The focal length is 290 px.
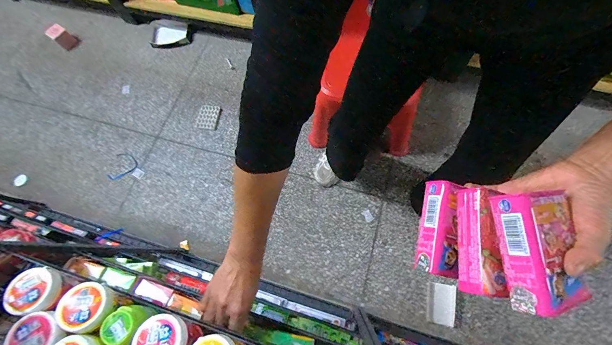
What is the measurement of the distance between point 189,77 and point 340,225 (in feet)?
3.25

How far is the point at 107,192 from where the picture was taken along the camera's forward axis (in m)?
1.22

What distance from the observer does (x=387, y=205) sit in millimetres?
1096

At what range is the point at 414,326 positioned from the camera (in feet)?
3.09

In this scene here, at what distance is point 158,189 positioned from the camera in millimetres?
1210

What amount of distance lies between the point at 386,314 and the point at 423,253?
0.77m

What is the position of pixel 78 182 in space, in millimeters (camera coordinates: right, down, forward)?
(-978, 41, 1247)

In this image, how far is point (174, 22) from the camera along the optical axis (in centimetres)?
157.2

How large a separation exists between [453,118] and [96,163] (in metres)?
1.51

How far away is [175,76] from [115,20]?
54.4 centimetres

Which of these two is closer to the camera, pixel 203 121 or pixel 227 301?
pixel 227 301

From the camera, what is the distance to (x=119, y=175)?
125.3 centimetres

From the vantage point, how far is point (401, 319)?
959mm

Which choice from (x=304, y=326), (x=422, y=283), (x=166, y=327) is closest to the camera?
(x=166, y=327)

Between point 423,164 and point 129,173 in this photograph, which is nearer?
point 423,164

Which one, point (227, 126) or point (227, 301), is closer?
point (227, 301)

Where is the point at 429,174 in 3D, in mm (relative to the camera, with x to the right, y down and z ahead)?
(475, 7, 1118)

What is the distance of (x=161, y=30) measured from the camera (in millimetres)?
1546

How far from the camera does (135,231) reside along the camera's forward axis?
44.13 inches

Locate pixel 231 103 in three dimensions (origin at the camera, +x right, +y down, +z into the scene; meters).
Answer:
(-0.329, -0.305, 1.283)

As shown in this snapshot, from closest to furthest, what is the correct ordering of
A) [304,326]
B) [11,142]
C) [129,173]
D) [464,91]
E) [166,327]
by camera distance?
[166,327] < [304,326] < [464,91] < [129,173] < [11,142]

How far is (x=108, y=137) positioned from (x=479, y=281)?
4.934ft

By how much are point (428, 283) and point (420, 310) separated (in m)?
0.09
